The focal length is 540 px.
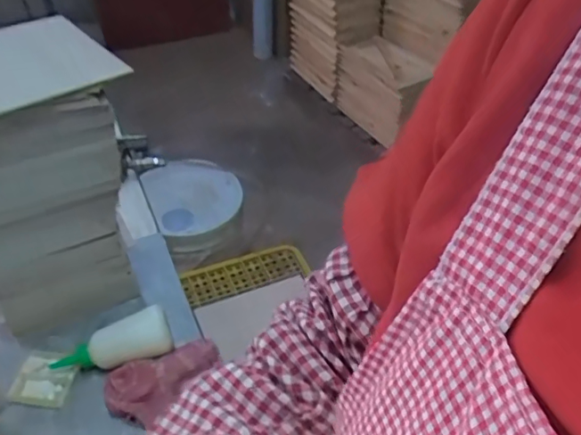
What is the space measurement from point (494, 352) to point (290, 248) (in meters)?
1.265

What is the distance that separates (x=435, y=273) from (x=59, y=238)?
58.8 centimetres

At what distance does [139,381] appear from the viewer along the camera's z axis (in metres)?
0.678

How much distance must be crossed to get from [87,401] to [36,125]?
0.349m

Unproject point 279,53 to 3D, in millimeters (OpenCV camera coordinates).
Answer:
(-55, -814, 2663)

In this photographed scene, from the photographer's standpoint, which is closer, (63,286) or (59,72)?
(63,286)

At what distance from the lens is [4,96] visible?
2.876ft

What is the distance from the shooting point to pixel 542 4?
7.26 inches

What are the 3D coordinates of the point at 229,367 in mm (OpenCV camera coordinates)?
(-35, 86, 308)

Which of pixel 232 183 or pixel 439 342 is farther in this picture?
pixel 232 183

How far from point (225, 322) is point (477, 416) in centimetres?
72.5

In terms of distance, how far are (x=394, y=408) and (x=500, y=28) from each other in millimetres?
142

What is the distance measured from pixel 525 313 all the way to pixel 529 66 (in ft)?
0.267

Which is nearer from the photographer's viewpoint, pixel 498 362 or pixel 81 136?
pixel 498 362

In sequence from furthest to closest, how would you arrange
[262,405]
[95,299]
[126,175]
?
[126,175]
[95,299]
[262,405]

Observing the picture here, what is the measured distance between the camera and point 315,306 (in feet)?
1.077

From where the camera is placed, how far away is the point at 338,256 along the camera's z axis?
318 millimetres

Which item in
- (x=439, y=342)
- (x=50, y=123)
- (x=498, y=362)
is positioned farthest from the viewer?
(x=50, y=123)

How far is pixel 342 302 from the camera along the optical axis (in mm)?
298

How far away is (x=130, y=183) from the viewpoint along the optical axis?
99.9cm

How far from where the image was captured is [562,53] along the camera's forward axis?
0.565 feet

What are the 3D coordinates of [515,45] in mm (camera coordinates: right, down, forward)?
(79, -60, 188)

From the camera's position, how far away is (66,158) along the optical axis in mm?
588
